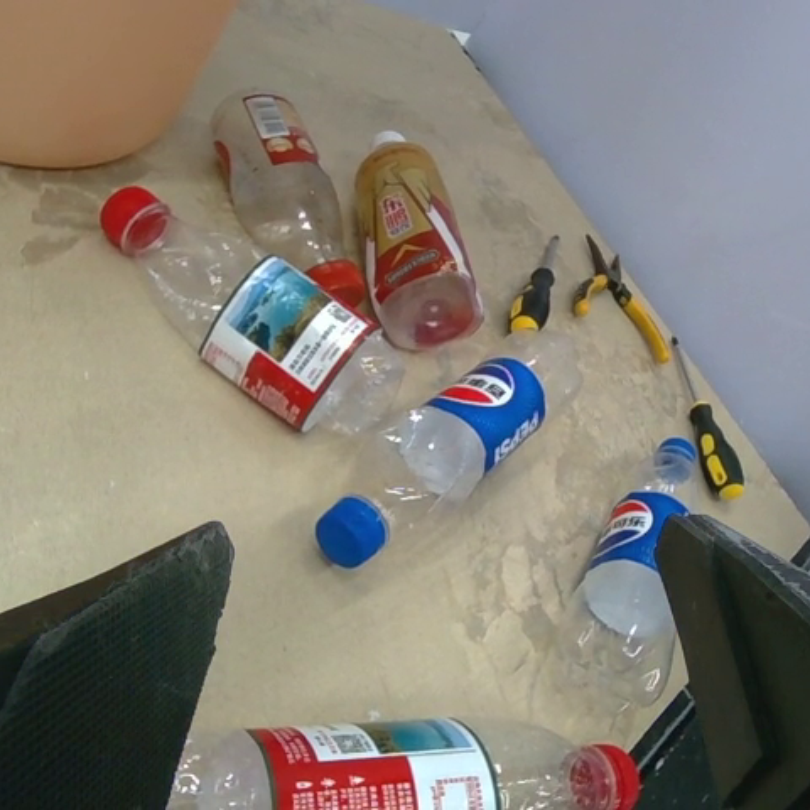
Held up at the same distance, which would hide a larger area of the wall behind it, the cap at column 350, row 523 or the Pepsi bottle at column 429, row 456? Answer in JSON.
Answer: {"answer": "the Pepsi bottle"}
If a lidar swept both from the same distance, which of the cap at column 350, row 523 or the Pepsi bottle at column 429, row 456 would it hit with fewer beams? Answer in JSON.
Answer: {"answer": "the cap"}
